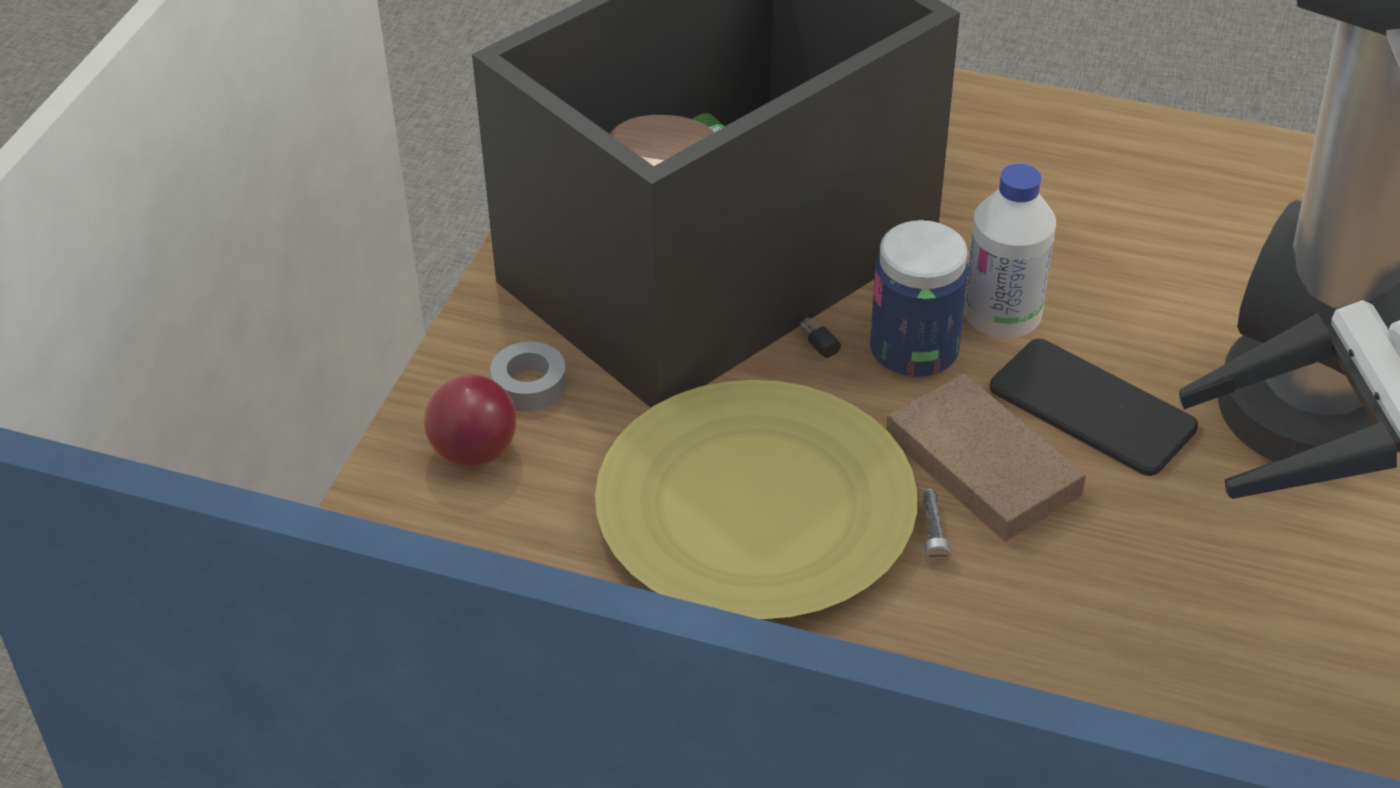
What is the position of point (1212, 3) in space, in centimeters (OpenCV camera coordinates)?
(81.9, -62.4, 319.3)

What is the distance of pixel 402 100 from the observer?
119.12 inches

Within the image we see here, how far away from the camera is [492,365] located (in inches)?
59.16

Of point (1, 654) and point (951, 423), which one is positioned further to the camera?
point (1, 654)

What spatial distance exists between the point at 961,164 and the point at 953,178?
0.02m

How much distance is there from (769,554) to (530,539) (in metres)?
0.17

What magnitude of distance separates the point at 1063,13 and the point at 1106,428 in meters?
1.84

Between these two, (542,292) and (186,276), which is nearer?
(542,292)

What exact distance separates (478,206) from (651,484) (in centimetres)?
148.1

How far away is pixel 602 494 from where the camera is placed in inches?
55.70

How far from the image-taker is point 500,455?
56.71 inches

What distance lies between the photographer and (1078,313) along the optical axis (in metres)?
1.57

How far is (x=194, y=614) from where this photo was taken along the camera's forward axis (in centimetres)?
100.4

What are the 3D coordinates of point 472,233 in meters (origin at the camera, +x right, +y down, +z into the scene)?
(-0.319, -0.225, 2.804)

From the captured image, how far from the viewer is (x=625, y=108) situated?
1.57m

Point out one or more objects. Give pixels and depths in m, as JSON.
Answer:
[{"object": "phone", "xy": [1094, 406], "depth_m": 1.483}, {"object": "bolt", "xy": [936, 542], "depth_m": 1.375}]

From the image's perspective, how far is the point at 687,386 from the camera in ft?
4.91

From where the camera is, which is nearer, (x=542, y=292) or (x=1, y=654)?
(x=542, y=292)
